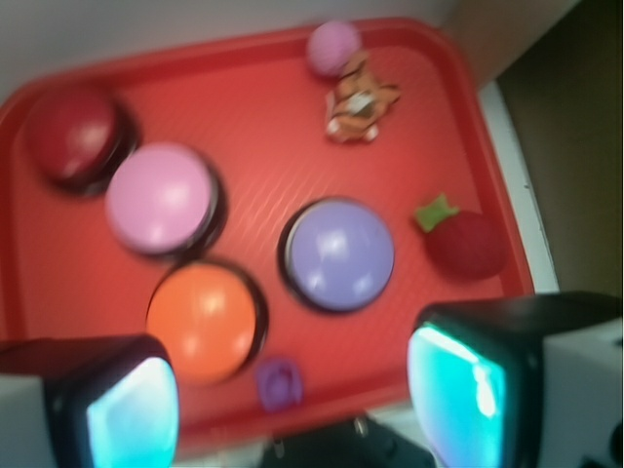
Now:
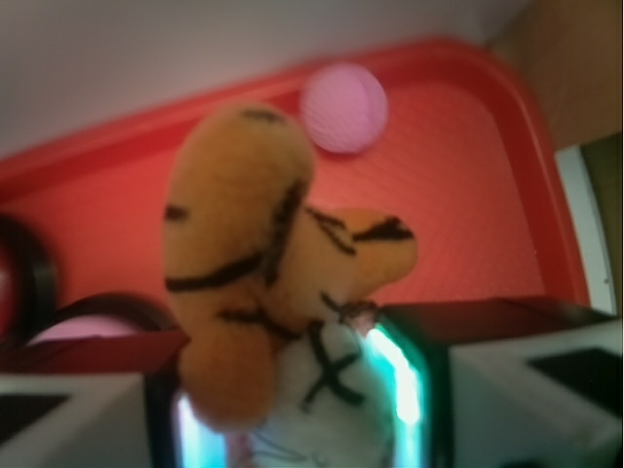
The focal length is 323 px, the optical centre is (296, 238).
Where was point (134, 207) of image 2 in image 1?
[200, 102]
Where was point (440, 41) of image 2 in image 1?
[403, 19]
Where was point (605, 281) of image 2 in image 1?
[526, 186]
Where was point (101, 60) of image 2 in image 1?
[204, 0]
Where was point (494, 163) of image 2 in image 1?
[438, 98]
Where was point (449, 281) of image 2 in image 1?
[405, 169]
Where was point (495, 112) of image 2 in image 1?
[439, 66]
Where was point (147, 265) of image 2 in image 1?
[204, 138]
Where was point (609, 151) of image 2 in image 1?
[521, 94]
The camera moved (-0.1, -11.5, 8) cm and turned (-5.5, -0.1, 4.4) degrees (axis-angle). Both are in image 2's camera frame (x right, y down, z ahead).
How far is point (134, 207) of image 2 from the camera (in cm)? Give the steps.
Match in image 1: (200, 102)
Lens distortion: small
Without the rotation = (200, 102) rotated by (5.5, 0.1, -4.4) degrees = (184, 72)
Disparity in y = 72 - 207 = -135 px
Pixels from centre = 72 - 238 = -166 px
Depth = (focal length × move down - pixels from centre × move ahead) / disparity = (323 × (-11.5) - (-166) × 8) / (-135) = (-3714.5 - (-1328)) / (-135) = -2386.5 / (-135) = 17.7 cm
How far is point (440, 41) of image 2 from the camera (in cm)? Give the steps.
Match in image 1: (403, 19)
Lens distortion: too large to triangulate
Depth by eye ≈ 16.7 cm
